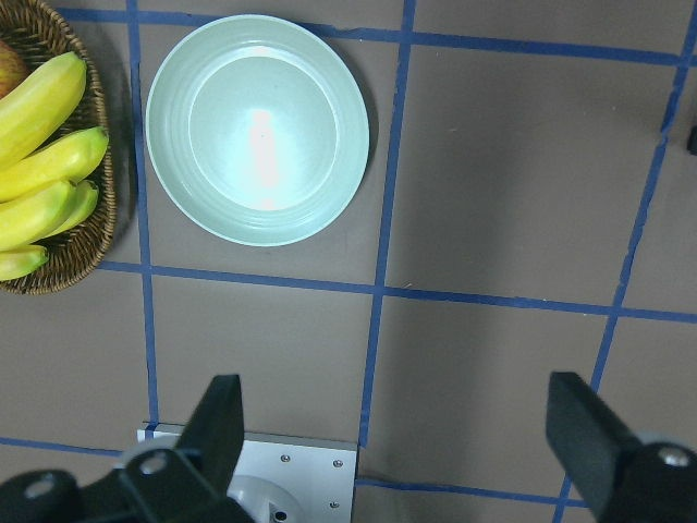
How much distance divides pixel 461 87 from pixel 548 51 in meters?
0.077

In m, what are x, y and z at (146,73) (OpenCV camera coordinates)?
(-0.187, -0.165, 0.451)

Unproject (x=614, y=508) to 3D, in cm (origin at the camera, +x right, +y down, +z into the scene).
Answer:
(4.0, 3.9, 8.0)

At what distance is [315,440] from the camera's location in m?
0.570

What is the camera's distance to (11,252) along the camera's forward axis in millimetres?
451

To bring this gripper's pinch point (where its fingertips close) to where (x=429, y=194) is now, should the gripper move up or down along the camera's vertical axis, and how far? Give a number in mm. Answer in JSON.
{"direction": "up", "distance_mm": 100}

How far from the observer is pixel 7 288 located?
19.26 inches

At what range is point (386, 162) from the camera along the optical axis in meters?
0.467

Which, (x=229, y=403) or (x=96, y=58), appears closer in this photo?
(x=229, y=403)

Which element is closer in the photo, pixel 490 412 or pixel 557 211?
pixel 557 211

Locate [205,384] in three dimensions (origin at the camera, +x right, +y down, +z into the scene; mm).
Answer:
(-165, 135, 554)

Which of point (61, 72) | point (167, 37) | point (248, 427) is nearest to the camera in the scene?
point (61, 72)

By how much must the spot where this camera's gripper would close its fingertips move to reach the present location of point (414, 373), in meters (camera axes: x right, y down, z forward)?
(0.049, 0.081, 0.379)

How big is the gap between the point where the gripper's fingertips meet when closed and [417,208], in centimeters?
33.5

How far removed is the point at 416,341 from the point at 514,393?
4.80 inches

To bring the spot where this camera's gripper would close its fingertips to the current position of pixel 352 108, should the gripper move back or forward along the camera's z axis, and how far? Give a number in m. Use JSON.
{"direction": "forward", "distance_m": 0.275}

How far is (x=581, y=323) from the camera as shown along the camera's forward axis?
51.1cm

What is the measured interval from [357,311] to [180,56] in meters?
0.282

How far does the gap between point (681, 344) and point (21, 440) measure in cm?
73.7

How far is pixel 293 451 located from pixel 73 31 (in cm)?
46.5

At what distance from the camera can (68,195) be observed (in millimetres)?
414

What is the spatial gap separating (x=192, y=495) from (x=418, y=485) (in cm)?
55.6

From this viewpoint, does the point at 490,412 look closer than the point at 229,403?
No

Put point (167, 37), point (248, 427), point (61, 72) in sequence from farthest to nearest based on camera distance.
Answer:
point (248, 427)
point (167, 37)
point (61, 72)

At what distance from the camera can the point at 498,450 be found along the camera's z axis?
1.858ft

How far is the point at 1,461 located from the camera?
602mm

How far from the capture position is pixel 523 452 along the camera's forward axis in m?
0.566
